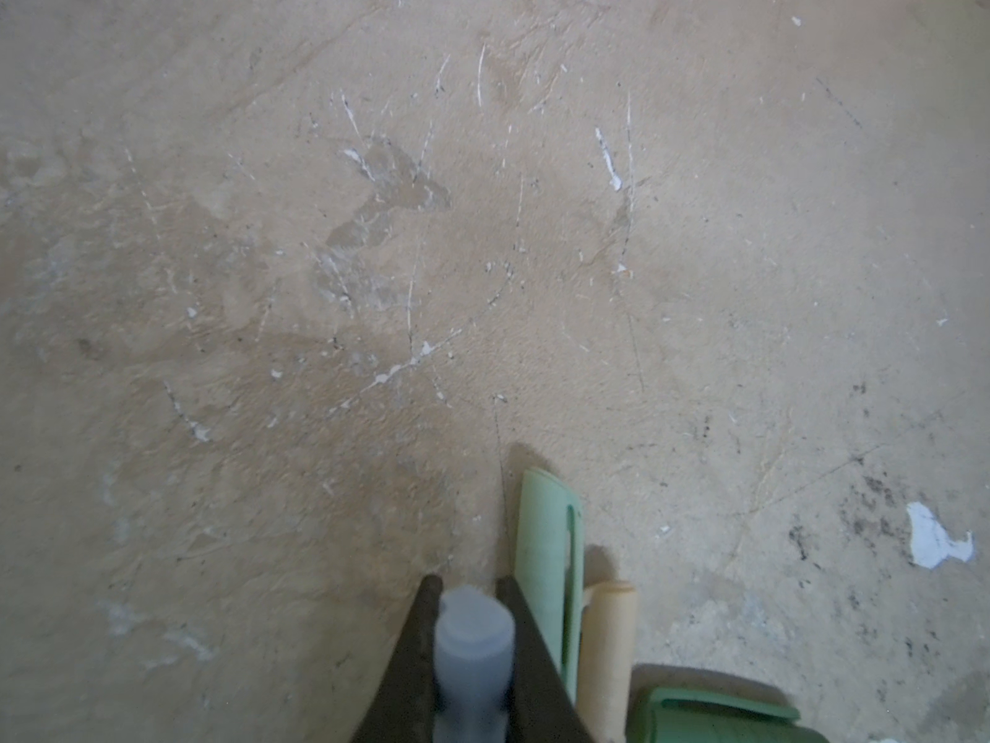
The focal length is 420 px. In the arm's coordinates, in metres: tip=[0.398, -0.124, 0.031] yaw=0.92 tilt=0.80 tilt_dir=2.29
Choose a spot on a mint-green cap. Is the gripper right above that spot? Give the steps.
Mint-green cap: at (547, 561)
Spot straight below the gripper: (449, 593)
Offset right in the image ≈ 0.023 m
Offset up in the image ≈ 0.008 m
Image right, in the arm's axes = (cos(yaw), sin(yaw)) = (cos(0.92), sin(0.92)) = (0.606, 0.796)
Image up, in the arm's axes = (-sin(yaw), cos(yaw)) = (-0.796, 0.606)
Move = offset right × image right + offset up × image up = 0.023 × (0.606, 0.796) + 0.008 × (-0.796, 0.606) = (0.008, 0.023) m
New position = tip + move = (0.398, -0.124) + (0.008, 0.023) = (0.406, -0.101) m
Length of the move = √(0.008² + 0.023²) = 0.024 m
Lined up (within 0.02 m)? 0.024 ≥ 0.02, so no
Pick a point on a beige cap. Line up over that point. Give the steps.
Beige cap: at (608, 643)
Spot straight below the gripper: (449, 593)
Offset right in the image ≈ 0.040 m
Offset up in the image ≈ -0.011 m
Image right, in the arm's axes = (cos(yaw), sin(yaw)) = (cos(0.92), sin(0.92)) = (0.606, 0.796)
Image up, in the arm's axes = (-sin(yaw), cos(yaw)) = (-0.796, 0.606)
Move = offset right × image right + offset up × image up = 0.040 × (0.606, 0.796) + (-0.011) × (-0.796, 0.606) = (0.033, 0.025) m
New position = tip + move = (0.398, -0.124) + (0.033, 0.025) = (0.431, -0.099) m
Length of the move = √(0.033² + 0.025²) = 0.041 m
Lined up before moving (within 0.02 m)? 0.041 ≥ 0.02, so no
